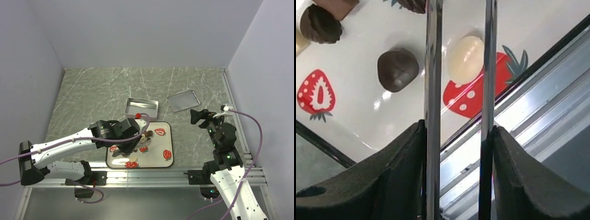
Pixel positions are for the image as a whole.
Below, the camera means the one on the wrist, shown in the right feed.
Query: Need depth of the surface at (x=301, y=26) from the camera. (Unit: centimetres) Tell me briefly.
Result: That's 24.4cm.
Query: Along the viewing direction, how far away is the surface at (x=443, y=151) in centimetres? Tell me briefly.
Result: Estimated at 31.2cm.
Query: distance from the surface at (x=443, y=151) to the surface at (x=301, y=26) in centimetres? Tell me briefly.
Result: Straight line: 15.6cm.
